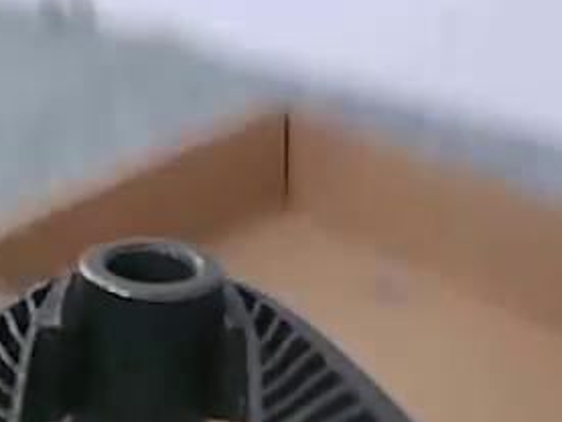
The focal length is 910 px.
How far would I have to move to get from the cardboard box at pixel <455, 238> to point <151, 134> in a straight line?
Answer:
~144 mm
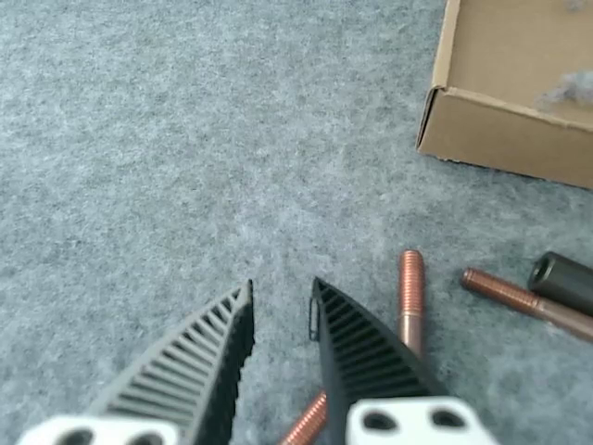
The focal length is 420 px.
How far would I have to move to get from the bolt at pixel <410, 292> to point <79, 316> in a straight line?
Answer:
~140 mm
